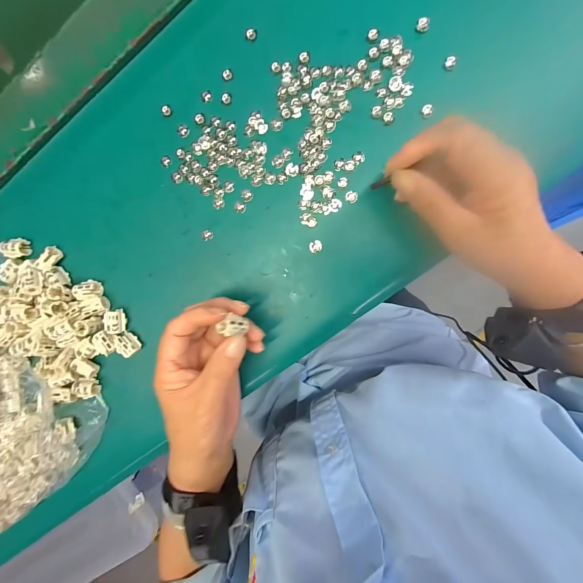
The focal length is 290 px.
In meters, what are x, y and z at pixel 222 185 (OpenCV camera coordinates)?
(-0.062, -0.096, 0.259)

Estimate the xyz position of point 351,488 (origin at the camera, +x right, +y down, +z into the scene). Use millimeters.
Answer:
(43, 140, 204)

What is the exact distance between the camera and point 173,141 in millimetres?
259

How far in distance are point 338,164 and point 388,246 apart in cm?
8.2

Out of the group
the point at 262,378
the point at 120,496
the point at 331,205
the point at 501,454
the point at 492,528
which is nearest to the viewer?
the point at 492,528

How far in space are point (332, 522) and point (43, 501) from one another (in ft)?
1.015

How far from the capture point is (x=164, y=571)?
0.938ft

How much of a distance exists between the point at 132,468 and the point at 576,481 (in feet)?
1.212

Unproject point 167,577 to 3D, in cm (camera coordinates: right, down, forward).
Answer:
(-12.2, 28.2, 28.4)

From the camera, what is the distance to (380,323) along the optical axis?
43.7cm

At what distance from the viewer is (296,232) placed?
10.05 inches

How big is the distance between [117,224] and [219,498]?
0.273 metres

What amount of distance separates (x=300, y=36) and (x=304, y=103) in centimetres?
5.4

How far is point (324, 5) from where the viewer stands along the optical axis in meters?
0.237

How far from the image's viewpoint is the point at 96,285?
274mm

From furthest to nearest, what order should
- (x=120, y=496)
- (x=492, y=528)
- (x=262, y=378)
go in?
(x=120, y=496) > (x=262, y=378) > (x=492, y=528)

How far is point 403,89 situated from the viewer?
233mm

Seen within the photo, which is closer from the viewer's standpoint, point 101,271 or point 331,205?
point 331,205

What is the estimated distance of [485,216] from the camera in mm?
173

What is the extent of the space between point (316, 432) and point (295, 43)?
33.7 cm

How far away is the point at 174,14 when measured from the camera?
243mm

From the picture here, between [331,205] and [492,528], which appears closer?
[492,528]

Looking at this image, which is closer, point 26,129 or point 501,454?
point 501,454
